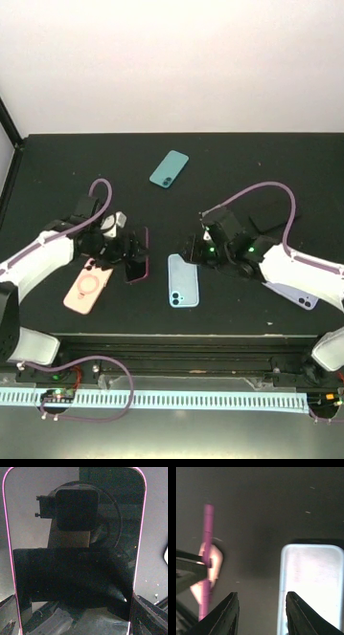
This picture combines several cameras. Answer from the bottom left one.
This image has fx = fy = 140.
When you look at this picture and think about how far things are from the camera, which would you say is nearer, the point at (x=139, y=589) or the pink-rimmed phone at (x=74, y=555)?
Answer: pink-rimmed phone at (x=74, y=555)
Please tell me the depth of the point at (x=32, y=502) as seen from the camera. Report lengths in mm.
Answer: 69
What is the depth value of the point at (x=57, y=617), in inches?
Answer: 3.4
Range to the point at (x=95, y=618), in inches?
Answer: 3.6
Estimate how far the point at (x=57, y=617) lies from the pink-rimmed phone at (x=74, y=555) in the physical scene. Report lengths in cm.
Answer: 4.0
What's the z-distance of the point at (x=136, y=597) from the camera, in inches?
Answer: 3.5
